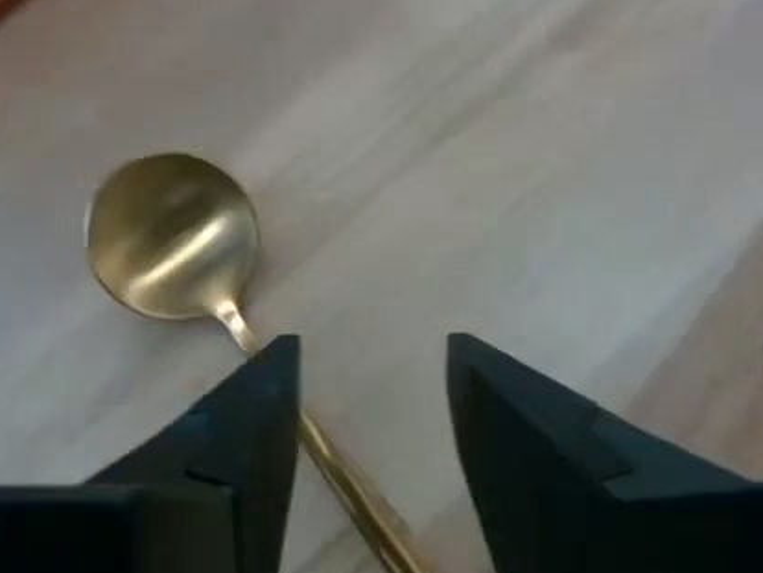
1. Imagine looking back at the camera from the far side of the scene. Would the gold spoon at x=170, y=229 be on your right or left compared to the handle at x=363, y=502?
Right
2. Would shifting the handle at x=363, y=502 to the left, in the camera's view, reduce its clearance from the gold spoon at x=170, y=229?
Yes
